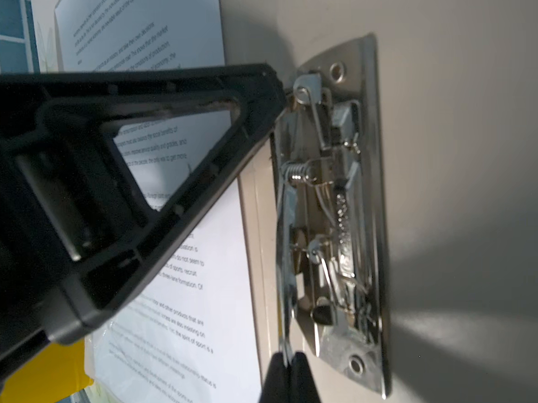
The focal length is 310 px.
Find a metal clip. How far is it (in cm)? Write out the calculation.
Pixel: (328, 150)
Edge pixels: (325, 52), (334, 368)
Size in pixels = √((334 − 325)² + (368 − 52)²) = 316 px
True size ≈ 9.8 cm
Depth = focal length × true size / size in pixels = 310 × 9.8 / 316 = 9.6 cm
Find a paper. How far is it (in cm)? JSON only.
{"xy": [137, 10], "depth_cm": 18.4}
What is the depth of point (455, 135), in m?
0.073
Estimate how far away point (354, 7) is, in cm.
8.6
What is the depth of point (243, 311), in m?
0.145
